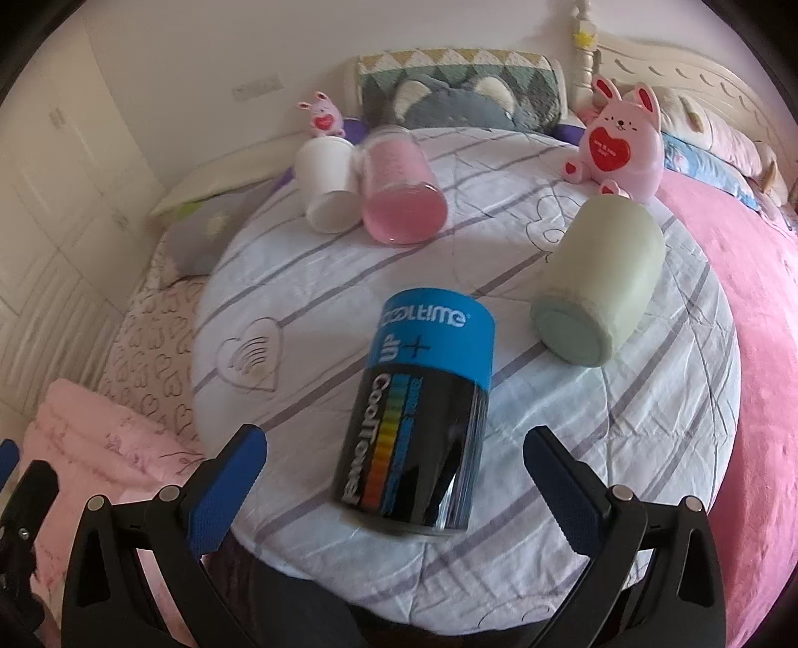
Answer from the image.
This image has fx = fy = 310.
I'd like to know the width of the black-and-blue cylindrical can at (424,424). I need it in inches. 2.3 inches.
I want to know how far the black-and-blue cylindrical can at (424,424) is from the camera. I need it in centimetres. 11.4 centimetres.
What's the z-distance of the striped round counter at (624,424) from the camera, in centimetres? 14.4 centimetres.
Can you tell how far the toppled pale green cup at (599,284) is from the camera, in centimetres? 13.6 centimetres.
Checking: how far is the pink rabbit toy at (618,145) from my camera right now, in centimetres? 20.9 centimetres.
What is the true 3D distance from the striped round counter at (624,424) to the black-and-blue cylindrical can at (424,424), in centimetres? 13.4 centimetres.
